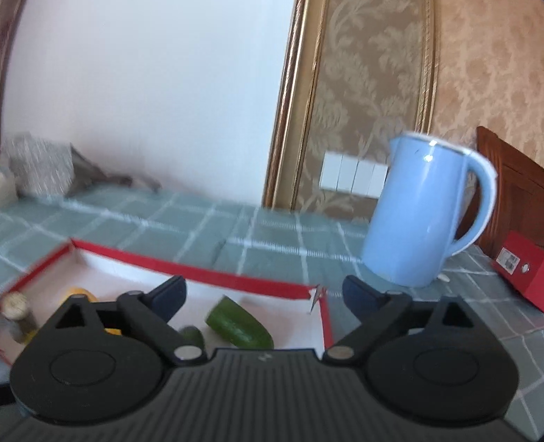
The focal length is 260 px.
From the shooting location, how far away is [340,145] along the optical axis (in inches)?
23.89

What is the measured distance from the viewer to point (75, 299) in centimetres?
7.0

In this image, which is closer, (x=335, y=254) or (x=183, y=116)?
(x=335, y=254)

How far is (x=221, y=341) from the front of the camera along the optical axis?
221 millimetres

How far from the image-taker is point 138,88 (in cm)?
63.0

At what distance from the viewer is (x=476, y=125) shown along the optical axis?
2.013 ft

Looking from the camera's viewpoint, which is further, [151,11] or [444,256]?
[151,11]

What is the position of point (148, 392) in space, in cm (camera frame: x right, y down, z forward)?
(-2.5, 3.5, 4.0)

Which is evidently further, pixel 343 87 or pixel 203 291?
pixel 343 87

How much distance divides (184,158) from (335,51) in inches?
19.83

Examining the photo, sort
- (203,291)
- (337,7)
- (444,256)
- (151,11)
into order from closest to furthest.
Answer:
(203,291), (444,256), (337,7), (151,11)

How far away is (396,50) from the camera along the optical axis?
1.683 ft

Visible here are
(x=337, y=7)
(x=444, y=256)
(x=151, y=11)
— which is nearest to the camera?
(x=444, y=256)

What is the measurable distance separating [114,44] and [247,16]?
430mm

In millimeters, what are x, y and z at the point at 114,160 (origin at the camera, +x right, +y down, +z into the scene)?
(-499, -190, 704)

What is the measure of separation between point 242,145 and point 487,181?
0.594 m

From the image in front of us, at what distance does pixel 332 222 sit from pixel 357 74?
369 millimetres

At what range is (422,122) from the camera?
1.882ft

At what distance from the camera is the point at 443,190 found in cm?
32.7

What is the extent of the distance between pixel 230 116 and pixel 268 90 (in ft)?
0.411

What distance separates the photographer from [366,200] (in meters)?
0.653

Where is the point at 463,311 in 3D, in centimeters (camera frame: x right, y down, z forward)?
(6.4, 3.1, 6.6)

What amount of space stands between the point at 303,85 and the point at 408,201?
36.7 centimetres
